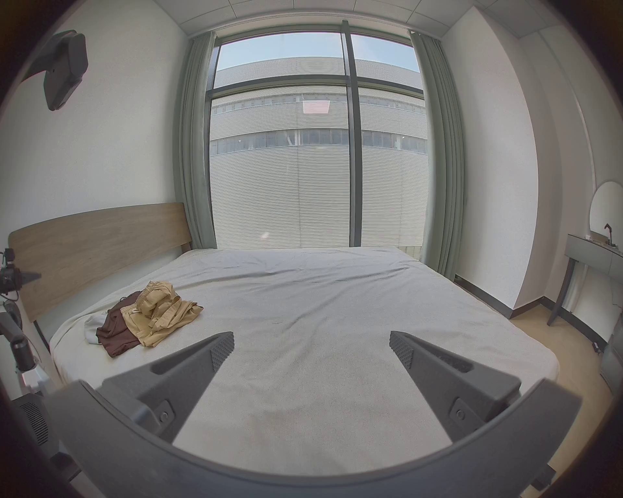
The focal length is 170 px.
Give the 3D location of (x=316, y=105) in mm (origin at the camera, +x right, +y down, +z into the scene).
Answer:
(49, -1362, 1298)

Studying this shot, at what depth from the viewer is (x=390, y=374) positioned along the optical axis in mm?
320

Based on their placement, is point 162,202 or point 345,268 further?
point 162,202

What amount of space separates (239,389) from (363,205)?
1485 mm

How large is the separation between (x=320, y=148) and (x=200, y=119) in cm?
117.3

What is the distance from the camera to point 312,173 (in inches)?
57.90

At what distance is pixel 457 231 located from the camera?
128.1 centimetres

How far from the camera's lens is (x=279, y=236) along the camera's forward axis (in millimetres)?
1609

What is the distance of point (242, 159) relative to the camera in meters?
1.429

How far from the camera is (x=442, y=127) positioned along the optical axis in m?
1.083

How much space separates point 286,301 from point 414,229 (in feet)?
4.690

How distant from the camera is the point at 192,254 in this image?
4.265ft

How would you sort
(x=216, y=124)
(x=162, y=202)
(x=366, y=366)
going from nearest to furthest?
(x=366, y=366)
(x=162, y=202)
(x=216, y=124)

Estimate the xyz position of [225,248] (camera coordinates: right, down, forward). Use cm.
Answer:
(-88.3, -0.3, 162.3)

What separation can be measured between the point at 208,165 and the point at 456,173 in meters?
2.389

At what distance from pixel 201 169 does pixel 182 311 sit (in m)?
1.336

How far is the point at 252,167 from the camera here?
1449mm

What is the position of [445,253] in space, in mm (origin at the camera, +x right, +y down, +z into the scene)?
(1292, 37, 1356)

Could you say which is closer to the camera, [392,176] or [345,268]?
[345,268]

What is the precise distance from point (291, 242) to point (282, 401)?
4.610 ft

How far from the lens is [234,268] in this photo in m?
1.006

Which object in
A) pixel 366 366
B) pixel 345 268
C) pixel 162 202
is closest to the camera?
pixel 366 366

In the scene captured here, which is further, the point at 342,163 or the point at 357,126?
the point at 342,163
